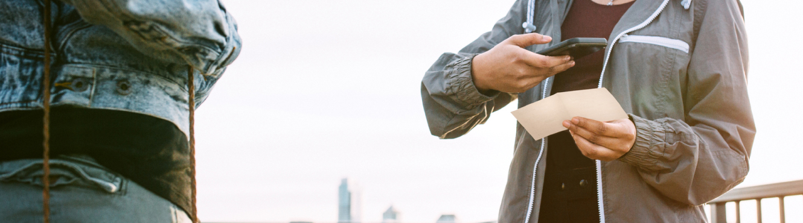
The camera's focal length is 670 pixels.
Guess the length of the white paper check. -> Looks like 16.1 cm.
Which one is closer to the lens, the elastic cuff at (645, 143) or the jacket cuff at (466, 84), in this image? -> The elastic cuff is closer to the camera.
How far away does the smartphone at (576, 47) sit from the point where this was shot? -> That's 104.8 cm.
